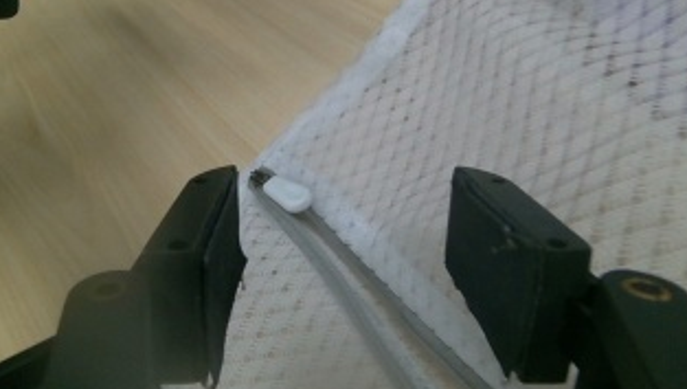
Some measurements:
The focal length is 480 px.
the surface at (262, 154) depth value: 18.7 cm.
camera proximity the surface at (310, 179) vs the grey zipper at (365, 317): The grey zipper at (365, 317).
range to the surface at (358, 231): 16.6 cm.
